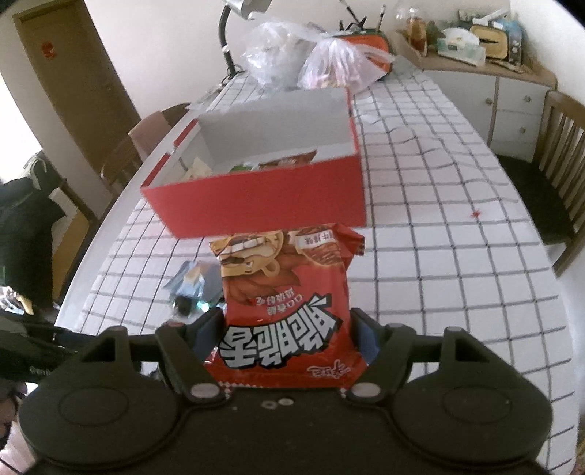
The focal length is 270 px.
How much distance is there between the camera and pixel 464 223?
28.2 cm

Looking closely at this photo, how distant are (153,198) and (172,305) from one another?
13.8 centimetres

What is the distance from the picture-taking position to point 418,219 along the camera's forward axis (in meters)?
0.305

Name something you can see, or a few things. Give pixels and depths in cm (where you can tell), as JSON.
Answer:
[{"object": "red chip bag", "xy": [285, 292], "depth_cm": 12.6}, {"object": "desk lamp", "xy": [223, 29], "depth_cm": 70.2}, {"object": "cabinet", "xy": [512, 98]}, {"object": "red box", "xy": [255, 205], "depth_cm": 30.7}]

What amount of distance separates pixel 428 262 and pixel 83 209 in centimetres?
216.7

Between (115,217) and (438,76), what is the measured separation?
0.951 meters

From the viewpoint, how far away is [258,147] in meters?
0.470

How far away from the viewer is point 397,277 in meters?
0.268

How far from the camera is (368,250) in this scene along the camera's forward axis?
29.9cm

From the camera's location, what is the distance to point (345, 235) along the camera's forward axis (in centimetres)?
13.7

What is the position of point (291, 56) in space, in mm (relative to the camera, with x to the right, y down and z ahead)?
(10, -517, 598)

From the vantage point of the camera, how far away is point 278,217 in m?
0.324

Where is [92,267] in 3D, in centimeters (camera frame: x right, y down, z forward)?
(-36.7, 3.4, 41.7)

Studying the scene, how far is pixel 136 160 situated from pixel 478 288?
1.040 metres

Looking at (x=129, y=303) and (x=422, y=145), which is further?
(x=422, y=145)

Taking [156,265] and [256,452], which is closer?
[256,452]

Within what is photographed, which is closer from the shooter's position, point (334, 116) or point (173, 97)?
point (334, 116)

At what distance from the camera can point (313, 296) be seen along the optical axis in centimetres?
12.3
